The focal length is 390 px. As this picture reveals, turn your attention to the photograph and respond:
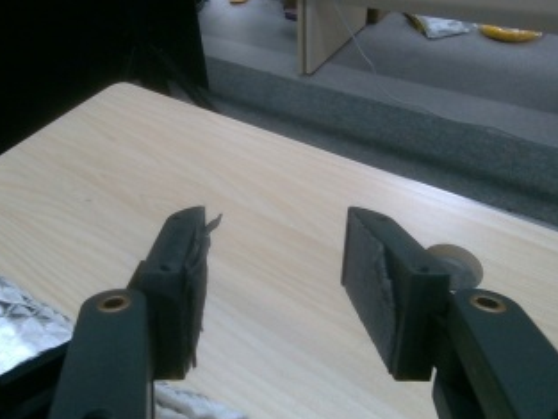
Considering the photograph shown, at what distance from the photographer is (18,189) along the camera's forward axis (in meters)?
0.44

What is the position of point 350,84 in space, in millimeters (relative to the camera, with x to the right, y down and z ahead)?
(295, -525, 1665)

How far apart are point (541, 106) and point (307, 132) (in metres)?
0.85

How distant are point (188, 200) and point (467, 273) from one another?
0.28 meters

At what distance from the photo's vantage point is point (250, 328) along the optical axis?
317 millimetres

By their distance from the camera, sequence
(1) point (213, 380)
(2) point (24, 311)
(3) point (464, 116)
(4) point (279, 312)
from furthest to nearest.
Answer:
(3) point (464, 116)
(4) point (279, 312)
(1) point (213, 380)
(2) point (24, 311)

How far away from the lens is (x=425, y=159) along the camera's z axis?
1.35m

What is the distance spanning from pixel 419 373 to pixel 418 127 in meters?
1.50

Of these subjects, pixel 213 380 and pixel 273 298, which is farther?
pixel 273 298

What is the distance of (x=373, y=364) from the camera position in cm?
29.6

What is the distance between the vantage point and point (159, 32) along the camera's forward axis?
1.36 meters

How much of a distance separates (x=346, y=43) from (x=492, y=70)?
0.63 metres

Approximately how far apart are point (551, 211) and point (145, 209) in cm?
120.7

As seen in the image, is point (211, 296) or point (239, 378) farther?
point (211, 296)

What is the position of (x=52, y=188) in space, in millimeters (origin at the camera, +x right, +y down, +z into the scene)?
(-272, -26, 440)

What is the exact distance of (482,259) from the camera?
35.4 centimetres

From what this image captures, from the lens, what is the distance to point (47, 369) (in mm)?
59

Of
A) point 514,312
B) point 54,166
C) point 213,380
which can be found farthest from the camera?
point 54,166

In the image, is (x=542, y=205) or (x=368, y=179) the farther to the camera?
(x=542, y=205)

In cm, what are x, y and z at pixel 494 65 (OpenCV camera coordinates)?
(89.1, -60.1, 170.0)

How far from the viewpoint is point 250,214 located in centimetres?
39.9

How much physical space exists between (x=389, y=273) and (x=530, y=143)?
1544 millimetres

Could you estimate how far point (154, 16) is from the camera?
4.331 feet
